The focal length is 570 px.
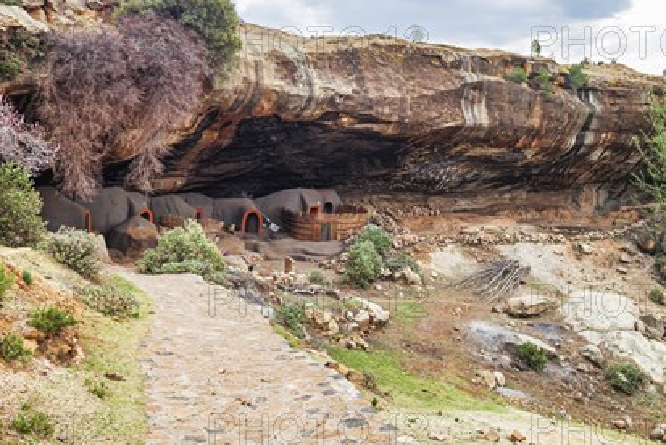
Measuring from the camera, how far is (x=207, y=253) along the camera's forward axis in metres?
13.4

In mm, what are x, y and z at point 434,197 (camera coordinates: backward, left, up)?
(-24863, -4476, 1100)

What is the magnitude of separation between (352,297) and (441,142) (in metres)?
10.6

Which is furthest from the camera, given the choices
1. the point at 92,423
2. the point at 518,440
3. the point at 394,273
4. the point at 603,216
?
the point at 603,216

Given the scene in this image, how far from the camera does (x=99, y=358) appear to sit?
6.21 m

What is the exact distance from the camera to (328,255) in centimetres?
1768

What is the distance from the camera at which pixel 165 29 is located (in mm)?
14473

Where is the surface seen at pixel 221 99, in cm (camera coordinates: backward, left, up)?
(-1638, 314, 350)

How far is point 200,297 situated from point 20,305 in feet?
13.5

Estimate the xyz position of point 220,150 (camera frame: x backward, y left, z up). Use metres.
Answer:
(-19.46, 3.78, 2.42)

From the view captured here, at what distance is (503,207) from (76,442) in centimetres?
2396

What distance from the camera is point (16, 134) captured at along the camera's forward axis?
1145 cm

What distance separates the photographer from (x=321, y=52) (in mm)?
18038

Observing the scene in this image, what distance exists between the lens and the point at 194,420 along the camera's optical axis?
5052mm

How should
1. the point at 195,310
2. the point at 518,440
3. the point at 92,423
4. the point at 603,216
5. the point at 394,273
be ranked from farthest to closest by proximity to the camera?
the point at 603,216 > the point at 394,273 > the point at 195,310 > the point at 518,440 > the point at 92,423

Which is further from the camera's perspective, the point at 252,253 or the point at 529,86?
the point at 529,86

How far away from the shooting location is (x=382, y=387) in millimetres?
8070

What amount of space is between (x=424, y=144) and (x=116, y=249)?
37.1 feet

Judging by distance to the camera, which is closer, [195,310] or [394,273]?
[195,310]

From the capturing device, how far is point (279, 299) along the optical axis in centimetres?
1173

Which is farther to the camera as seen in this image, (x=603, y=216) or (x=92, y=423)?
(x=603, y=216)

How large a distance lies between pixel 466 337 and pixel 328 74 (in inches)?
388

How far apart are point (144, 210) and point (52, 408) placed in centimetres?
1331
